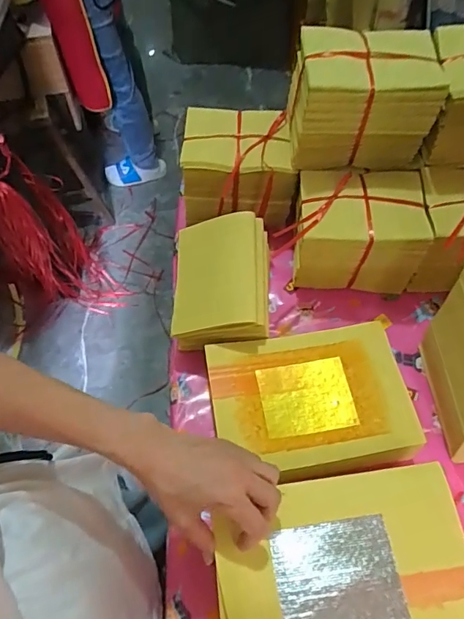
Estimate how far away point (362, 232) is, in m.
0.587
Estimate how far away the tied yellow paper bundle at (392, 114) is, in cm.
60.3
